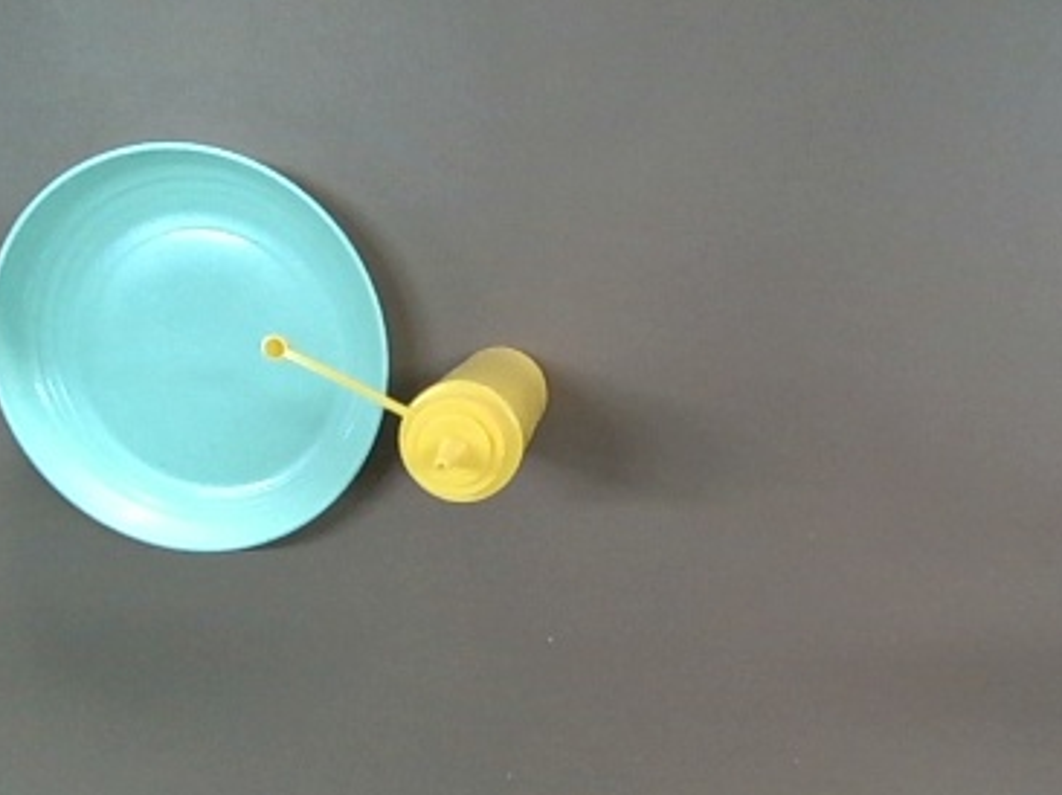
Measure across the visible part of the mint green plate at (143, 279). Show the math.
Real size ≈ 19.7 cm
Edge pixels: (187, 146), (187, 549)
Size in pixels = 549 - 146 = 403 px
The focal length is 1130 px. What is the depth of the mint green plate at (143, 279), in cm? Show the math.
Depth = focal length × real size / size in pixels = 1130 × 19.7 / 403 = 55.2 cm
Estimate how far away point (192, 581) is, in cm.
59.6
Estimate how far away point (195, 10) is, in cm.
53.2
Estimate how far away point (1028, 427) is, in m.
0.57
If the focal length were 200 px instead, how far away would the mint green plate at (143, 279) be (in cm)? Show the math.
Depth = focal length × real size / size in pixels = 200 × 19.7 / 403 = 9.8 cm
